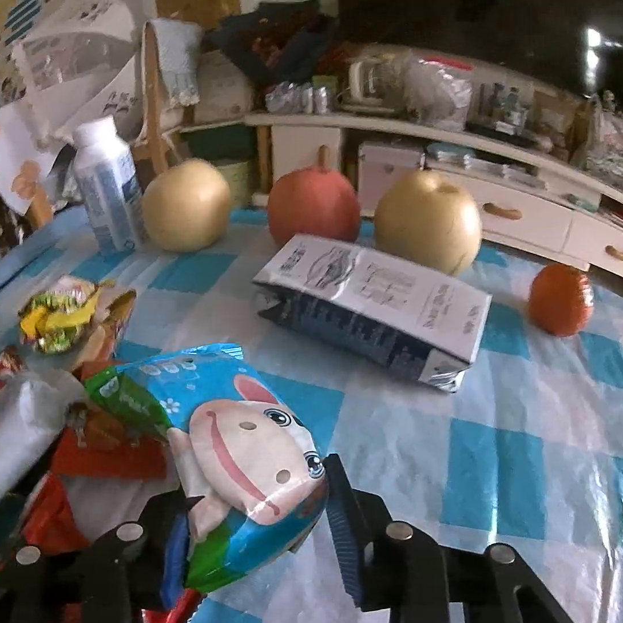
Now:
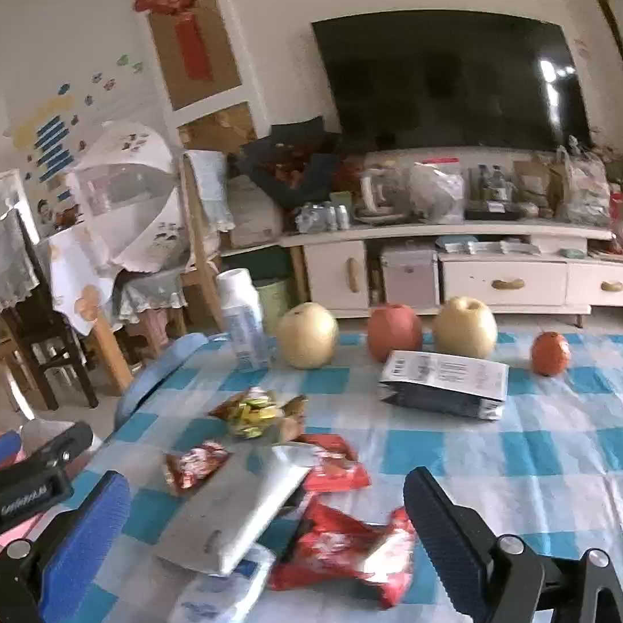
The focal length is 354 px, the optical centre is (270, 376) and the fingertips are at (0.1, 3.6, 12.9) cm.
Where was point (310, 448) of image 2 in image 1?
[70, 393]
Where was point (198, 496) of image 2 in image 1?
out of view
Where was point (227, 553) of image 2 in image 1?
out of view
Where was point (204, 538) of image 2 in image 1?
out of view
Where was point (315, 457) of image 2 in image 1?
[74, 411]
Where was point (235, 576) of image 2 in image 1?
out of view
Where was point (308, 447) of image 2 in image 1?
[68, 392]
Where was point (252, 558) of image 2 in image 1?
out of view
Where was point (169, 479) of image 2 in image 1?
out of view
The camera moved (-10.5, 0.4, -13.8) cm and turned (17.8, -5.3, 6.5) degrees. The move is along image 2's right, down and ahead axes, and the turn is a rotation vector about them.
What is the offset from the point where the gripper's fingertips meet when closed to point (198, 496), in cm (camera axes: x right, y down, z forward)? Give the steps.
Same point in image 1: out of view, so can't triangulate
Depth ≈ 27.4 cm
Right of the camera ≈ -5.9 cm
Down from the camera ≈ 9.8 cm
Offset = (right, down, depth) - fingertips = (-5.9, 9.8, 27.4) - (0.1, 3.6, 12.9) = (-6.0, 6.2, 14.5) cm
Is that point where the fingertips would close? no
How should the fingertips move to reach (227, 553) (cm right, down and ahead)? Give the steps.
Same point in image 1: out of view, so can't triangulate
Depth ≈ 20.2 cm
Right of the camera ≈ -2.7 cm
Down from the camera ≈ 11.2 cm
Offset = (right, down, depth) - fingertips = (-2.7, 11.2, 20.2) - (0.1, 3.6, 12.9) = (-2.8, 7.6, 7.3) cm
Is that point where the fingertips would close? no
